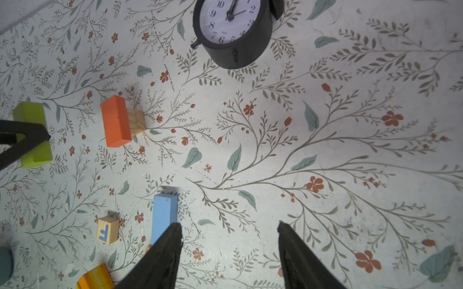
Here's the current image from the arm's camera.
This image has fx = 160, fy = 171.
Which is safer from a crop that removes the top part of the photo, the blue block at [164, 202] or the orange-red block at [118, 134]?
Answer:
the blue block
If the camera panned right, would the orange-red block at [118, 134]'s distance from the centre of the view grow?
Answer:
yes
